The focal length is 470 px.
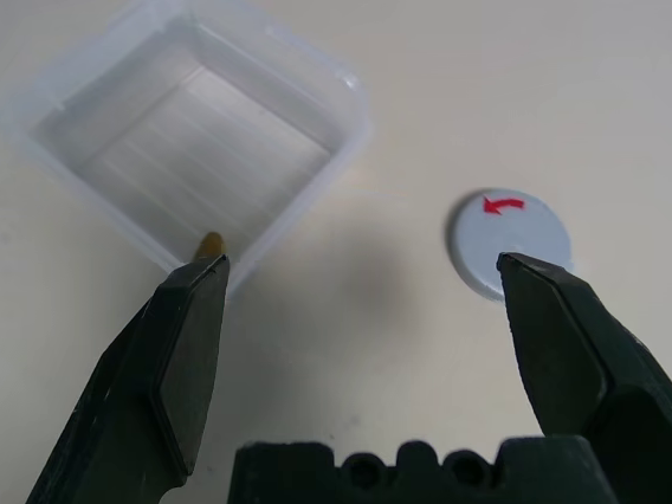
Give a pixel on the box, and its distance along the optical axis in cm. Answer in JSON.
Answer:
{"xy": [192, 137], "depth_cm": 21.5}

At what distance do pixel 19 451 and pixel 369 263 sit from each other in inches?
5.70

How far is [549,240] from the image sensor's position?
0.649 ft

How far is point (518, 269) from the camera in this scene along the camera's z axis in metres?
0.112

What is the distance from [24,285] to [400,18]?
22.6cm

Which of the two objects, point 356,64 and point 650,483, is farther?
point 356,64

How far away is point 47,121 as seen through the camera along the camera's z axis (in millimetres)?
182

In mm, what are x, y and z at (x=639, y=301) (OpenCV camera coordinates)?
(128, 21, 197)

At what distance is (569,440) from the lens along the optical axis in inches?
2.48

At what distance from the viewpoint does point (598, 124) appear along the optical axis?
23.2cm

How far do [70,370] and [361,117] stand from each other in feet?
0.526

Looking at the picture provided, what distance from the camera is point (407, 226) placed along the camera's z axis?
0.204 meters

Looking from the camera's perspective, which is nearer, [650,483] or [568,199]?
[650,483]

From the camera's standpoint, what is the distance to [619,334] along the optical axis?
3.35 inches

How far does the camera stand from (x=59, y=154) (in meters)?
0.193

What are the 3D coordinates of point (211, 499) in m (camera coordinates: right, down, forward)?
(-0.043, 0.084, 0.159)

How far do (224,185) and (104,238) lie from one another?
55 mm
